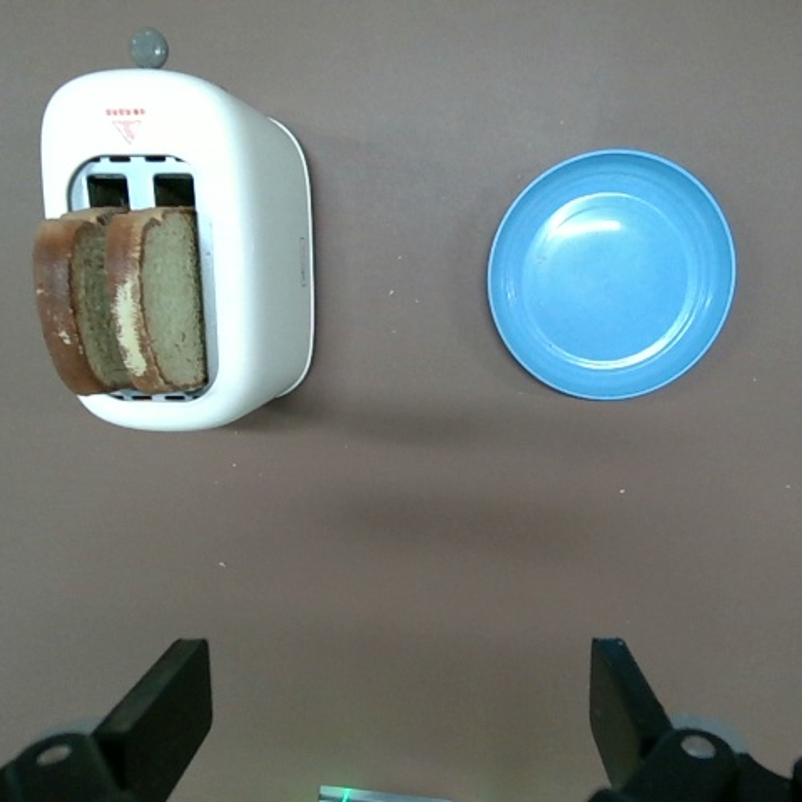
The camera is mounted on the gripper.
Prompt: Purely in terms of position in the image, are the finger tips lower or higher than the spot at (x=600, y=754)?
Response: higher

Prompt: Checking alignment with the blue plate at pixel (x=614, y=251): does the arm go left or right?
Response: right

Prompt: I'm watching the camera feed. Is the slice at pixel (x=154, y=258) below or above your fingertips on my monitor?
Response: above

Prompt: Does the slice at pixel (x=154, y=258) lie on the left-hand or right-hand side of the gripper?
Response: left

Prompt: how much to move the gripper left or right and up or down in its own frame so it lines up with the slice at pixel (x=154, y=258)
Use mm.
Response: 147 mm left and 127 mm up

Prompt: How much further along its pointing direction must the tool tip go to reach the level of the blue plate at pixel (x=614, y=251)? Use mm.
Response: 383 mm

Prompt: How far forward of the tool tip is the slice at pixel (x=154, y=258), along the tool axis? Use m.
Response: 0.197 m

